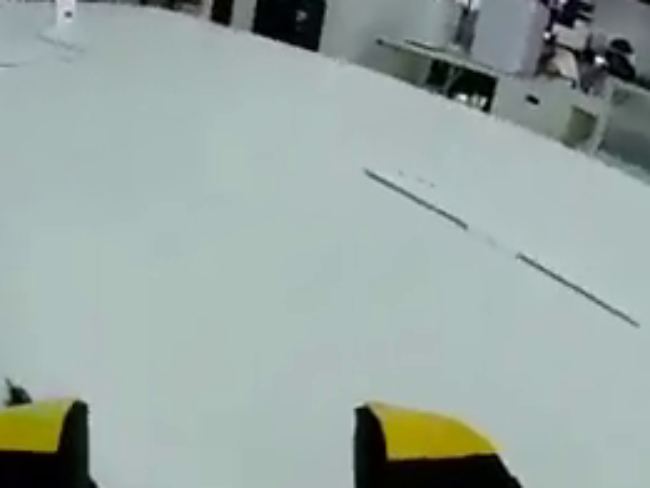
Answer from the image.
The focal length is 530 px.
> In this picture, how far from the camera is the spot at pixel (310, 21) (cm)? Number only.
282.2
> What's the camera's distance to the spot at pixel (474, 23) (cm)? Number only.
259.4
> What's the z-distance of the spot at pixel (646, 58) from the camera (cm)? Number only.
494.5
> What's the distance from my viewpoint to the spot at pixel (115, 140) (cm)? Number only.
45.1
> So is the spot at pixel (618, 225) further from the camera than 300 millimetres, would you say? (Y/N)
Y.
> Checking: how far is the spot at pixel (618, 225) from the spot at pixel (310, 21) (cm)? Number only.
261.1
